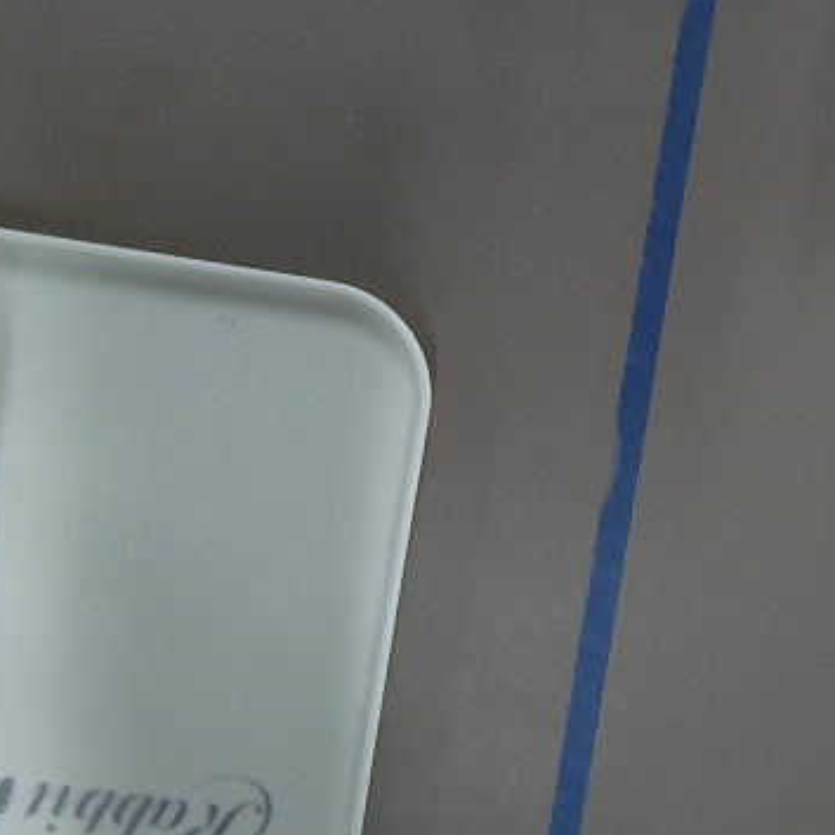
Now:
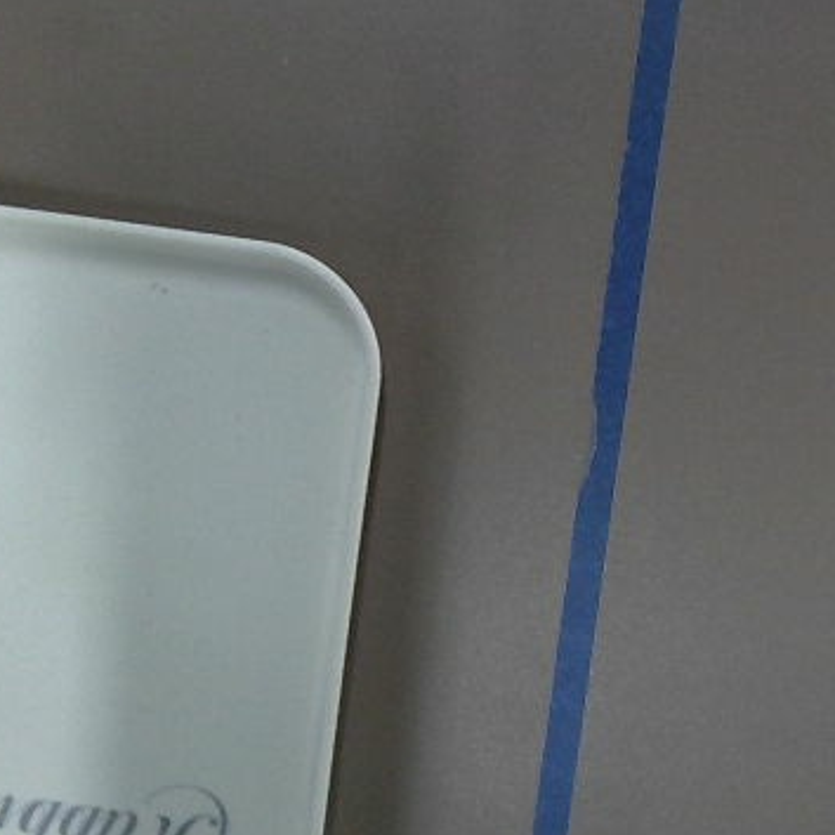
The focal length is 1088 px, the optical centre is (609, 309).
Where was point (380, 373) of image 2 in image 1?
[430, 401]
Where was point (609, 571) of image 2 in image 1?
[626, 582]
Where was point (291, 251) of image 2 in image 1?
[352, 289]
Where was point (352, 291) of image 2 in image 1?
[407, 326]
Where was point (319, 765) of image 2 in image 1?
[358, 757]
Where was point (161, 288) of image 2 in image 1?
[230, 320]
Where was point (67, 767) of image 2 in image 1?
[122, 758]
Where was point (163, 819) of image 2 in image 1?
[212, 807]
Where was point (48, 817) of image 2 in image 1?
[103, 805]
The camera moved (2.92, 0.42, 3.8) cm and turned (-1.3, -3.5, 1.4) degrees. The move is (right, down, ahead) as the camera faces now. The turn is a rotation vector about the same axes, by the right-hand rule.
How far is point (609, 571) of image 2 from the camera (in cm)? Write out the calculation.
Match in image 1: (626, 582)
Lens distortion: small
Corrected for the turn = (626, 582) rotated by (1.3, 3.5, -1.4) degrees = (699, 555)
Shift in x = 699 - 609 = 90 px
Pixels from centre = 699 - 609 = 90 px
Depth = (focal length * move right - pixels from centre * move ahead) / shift = (1088 * 2.92 - 90 * 3.8) / 90 = (3176.96 - 342) / 90 = 2834.96 / 90 = 31.5 cm
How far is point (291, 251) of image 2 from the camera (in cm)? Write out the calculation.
Match in image 1: (352, 289)
Lens distortion: small
Corrected for the turn = (352, 289) rotated by (1.3, 3.5, -1.4) degrees = (420, 270)
Shift in x = 420 - 291 = 129 px
Pixels from centre = 420 - 609 = -189 px
Depth = (focal length * move right - pixels from centre * move ahead) / shift = (1088 * 2.92 - (-189) * 3.8) / 129 = (3176.96 - (-718.2)) / 129 = 3895.16 / 129 = 30.2 cm
